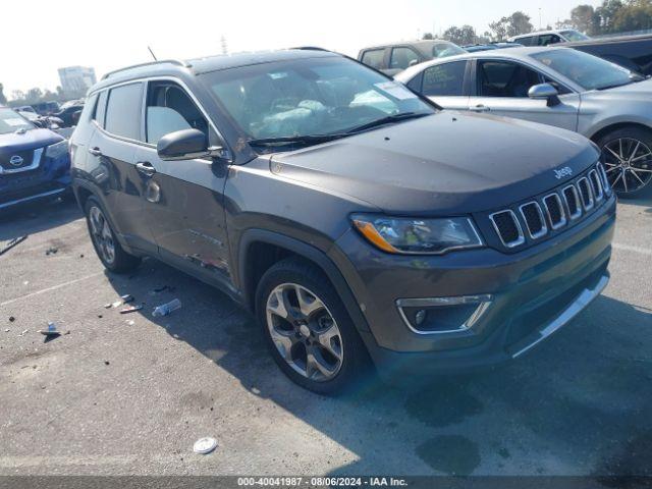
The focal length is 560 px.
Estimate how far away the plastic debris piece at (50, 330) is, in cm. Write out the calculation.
Endpoints: (48, 323), (58, 336)
Real span ≈ 13.8 cm
Apparent span = √((58 - 48)² + (336 - 323)²) = 16 px
Distance from the camera = focal length × real span / apparent span = 560 × 13.8 / 16 = 483.0 cm
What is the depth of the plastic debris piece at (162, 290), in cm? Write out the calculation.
Endpoints: (151, 293), (174, 287)
Real span ≈ 21.3 cm
Apparent span = √((174 - 151)² + (293 - 287)²) = 24 px
Distance from the camera = focal length × real span / apparent span = 560 × 21.3 / 24 = 497.0 cm
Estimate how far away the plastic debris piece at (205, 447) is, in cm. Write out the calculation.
Endpoints: (192, 446), (217, 445)
Real span ≈ 13.1 cm
Apparent span = √((217 - 192)² + (446 - 445)²) = 25 px
Distance from the camera = focal length × real span / apparent span = 560 × 13.1 / 25 = 293.4 cm
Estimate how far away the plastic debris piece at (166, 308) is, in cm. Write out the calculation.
Endpoints: (152, 314), (181, 302)
Real span ≈ 25.9 cm
Apparent span = √((181 - 152)² + (314 - 302)²) = 31 px
Distance from the camera = focal length × real span / apparent span = 560 × 25.9 / 31 = 467.9 cm
